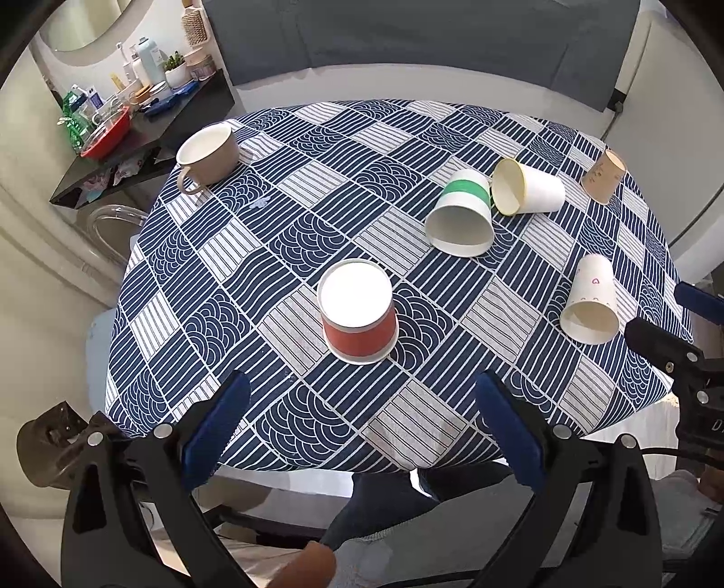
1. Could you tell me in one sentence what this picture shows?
Several cups and a beige mug sit on a table with a navy and white patterned cover, with black gripper fingers in the foreground and a cluttered dark shelf at the upper left.
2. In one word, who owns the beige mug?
Unknown; the photo can't tell.
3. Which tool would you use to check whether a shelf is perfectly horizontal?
A spirit level
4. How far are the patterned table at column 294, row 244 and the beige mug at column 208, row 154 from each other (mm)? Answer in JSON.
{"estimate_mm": 196}
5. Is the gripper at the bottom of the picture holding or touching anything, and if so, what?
Nothing, it's empty
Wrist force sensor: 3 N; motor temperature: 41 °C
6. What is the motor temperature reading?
The motor temperature is 41 °C.
